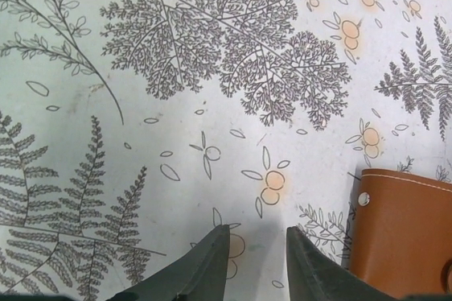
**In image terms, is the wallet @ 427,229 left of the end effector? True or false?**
false

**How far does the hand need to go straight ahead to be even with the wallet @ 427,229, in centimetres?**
1.1 centimetres

